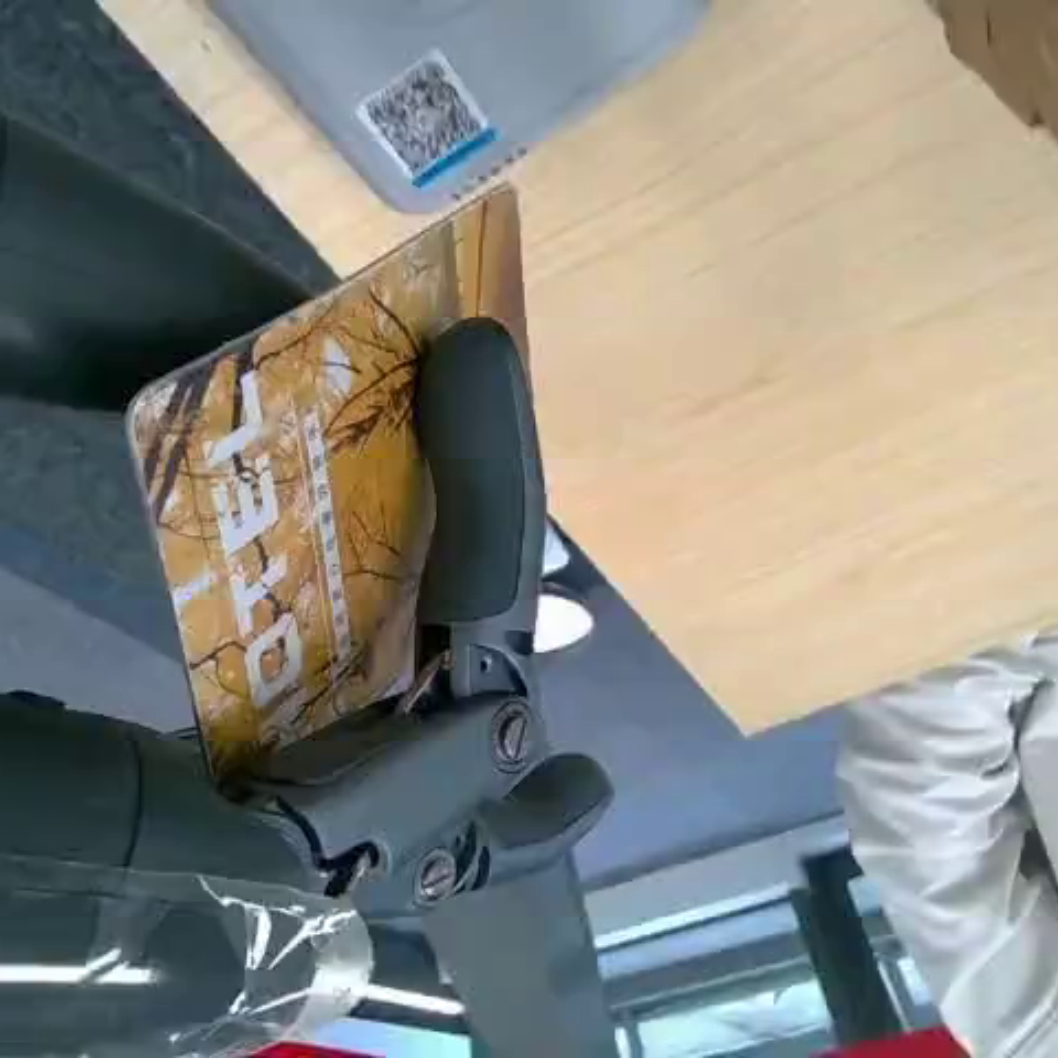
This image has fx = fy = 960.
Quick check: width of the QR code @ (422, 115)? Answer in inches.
0.8 in
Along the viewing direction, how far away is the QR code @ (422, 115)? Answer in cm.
20.7 cm
